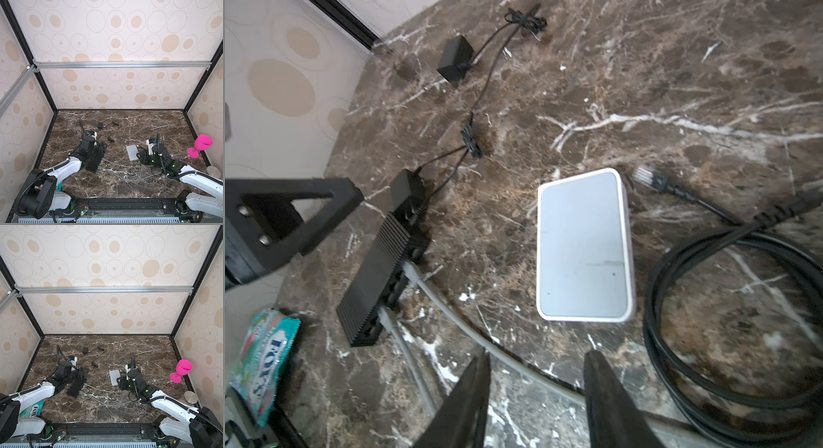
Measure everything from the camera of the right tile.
The remaining forward travel before the fingers are even with the black switch at (369, 287) is 17.7 centimeters.
The side-to-side move that centers the gripper on the black switch at (369, 287) is 19.9 centimeters to the left.
